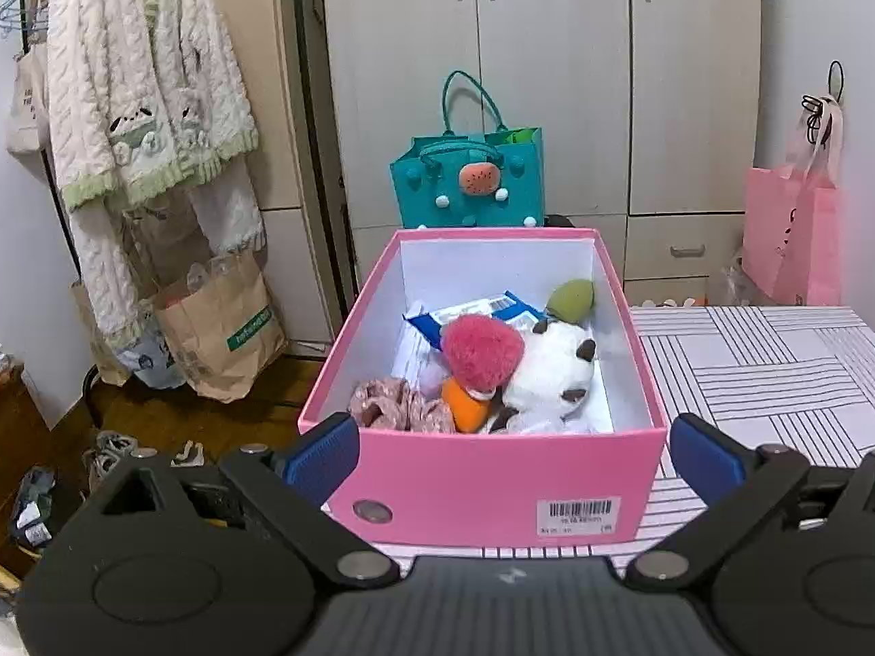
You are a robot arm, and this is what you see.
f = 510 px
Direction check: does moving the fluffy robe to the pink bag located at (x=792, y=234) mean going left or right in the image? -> right
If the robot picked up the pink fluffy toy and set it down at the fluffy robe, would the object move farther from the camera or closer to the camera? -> farther
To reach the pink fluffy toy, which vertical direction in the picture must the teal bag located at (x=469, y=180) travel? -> down
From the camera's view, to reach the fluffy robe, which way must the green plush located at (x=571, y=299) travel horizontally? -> left
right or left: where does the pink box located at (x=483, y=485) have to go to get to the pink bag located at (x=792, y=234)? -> right
